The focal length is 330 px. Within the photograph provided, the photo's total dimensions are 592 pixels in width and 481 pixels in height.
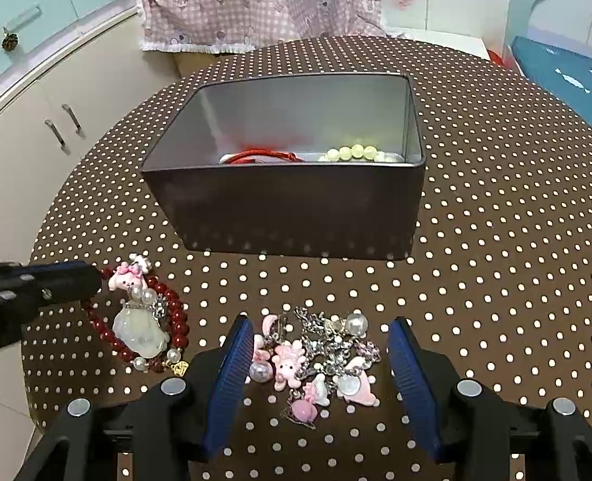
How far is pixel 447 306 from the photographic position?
15.9 centimetres

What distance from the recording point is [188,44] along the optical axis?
3.083 feet

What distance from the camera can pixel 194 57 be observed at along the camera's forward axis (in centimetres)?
99.2

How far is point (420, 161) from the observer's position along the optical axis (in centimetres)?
13.0

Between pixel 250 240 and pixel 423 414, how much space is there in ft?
0.451

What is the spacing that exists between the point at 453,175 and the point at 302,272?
0.417 feet

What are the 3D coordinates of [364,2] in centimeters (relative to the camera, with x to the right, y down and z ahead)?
(24.7, -92.1, 103.9)

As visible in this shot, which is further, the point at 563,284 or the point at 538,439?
the point at 563,284

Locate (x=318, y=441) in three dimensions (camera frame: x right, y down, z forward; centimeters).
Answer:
(0.9, 9.0, 13.0)

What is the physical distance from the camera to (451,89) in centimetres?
29.0

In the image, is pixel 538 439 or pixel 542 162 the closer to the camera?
pixel 538 439

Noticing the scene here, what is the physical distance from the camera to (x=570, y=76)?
81.4 cm

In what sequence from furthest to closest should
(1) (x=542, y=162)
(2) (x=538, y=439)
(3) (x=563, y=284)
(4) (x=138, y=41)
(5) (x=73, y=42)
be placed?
(4) (x=138, y=41) > (5) (x=73, y=42) > (1) (x=542, y=162) > (3) (x=563, y=284) > (2) (x=538, y=439)

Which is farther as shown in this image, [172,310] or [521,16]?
[521,16]

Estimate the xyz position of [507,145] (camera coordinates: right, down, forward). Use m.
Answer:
(0.174, -0.080, 0.229)

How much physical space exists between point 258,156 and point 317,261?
0.350ft

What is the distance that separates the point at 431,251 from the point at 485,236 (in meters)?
0.038

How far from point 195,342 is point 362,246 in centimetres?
10.5

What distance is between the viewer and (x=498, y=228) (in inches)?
7.17

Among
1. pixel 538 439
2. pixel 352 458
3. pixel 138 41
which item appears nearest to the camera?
pixel 538 439

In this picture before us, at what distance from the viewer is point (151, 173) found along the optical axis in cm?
15.7

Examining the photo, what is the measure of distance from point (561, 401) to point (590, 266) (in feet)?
0.510

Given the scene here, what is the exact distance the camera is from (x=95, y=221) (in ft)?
0.807
